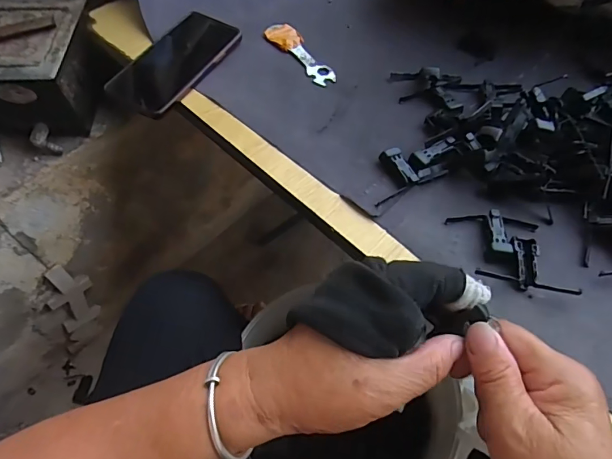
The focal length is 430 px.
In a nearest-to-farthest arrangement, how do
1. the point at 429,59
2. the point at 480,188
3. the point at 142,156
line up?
1. the point at 480,188
2. the point at 429,59
3. the point at 142,156

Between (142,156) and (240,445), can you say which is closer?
(240,445)

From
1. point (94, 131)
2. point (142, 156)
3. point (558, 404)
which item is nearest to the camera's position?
point (558, 404)

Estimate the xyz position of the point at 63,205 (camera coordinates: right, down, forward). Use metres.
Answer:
(-0.338, -0.033, 0.602)

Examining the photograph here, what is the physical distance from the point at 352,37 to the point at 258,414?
0.475 m

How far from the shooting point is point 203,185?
0.821 meters

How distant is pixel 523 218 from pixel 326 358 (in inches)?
11.22

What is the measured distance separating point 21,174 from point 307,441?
0.494 m

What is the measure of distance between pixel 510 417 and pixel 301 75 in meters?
0.415

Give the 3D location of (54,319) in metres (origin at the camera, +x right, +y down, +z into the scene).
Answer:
(-0.423, 0.151, 0.730)

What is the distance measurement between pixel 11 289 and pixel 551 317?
67.9cm

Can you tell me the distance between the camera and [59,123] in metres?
0.538

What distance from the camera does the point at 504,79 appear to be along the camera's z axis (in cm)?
51.6

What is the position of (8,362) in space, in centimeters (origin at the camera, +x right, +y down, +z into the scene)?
(-49.5, 22.1, 72.2)

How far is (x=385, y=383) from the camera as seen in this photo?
21.4 cm

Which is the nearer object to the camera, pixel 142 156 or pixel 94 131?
pixel 94 131

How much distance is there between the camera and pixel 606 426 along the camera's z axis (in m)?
0.204

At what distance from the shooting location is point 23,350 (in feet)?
2.397

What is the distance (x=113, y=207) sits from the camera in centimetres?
67.2

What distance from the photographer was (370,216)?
40.3 cm

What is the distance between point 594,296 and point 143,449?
14.40 inches

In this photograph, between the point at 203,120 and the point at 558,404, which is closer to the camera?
the point at 558,404

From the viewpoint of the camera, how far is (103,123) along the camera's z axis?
590mm
